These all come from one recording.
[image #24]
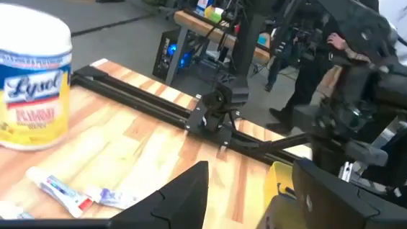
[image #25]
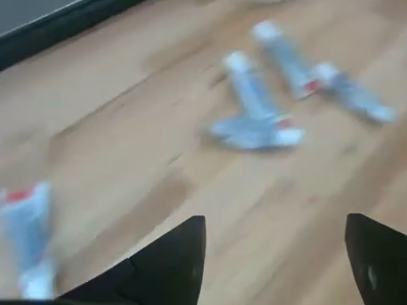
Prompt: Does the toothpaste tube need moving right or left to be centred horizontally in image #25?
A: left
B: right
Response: A: left

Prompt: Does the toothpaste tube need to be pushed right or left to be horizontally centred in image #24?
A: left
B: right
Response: B: right

